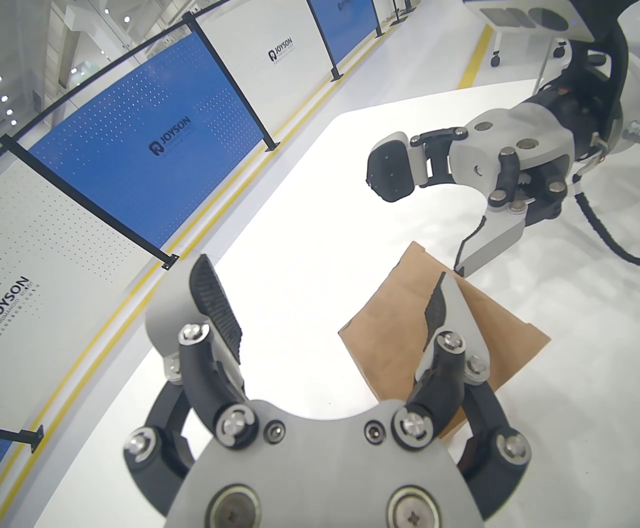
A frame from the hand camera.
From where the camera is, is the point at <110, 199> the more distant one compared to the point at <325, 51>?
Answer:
nope
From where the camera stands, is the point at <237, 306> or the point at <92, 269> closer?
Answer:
the point at <237, 306>
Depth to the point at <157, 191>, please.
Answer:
about 1.7 m
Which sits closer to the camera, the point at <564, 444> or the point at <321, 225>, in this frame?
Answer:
the point at <564, 444>
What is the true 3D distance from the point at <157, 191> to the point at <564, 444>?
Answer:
about 2.2 m
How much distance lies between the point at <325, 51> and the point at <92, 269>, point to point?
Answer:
about 3.2 m
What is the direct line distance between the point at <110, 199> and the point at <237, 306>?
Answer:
about 1.8 m
